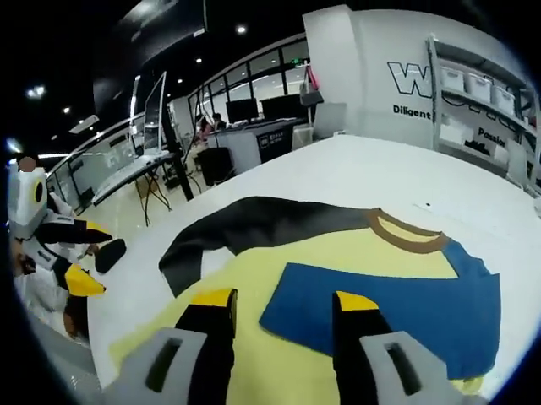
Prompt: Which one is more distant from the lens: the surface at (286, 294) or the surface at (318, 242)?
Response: surface at (318, 242)

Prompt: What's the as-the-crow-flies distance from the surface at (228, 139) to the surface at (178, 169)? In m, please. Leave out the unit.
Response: 1.75

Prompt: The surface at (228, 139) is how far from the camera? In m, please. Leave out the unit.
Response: 2.14

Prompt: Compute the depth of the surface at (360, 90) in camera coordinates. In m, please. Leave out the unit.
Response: 1.70

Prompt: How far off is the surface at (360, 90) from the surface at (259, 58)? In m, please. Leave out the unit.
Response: 2.70

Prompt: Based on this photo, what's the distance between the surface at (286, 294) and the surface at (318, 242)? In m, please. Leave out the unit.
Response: 0.09

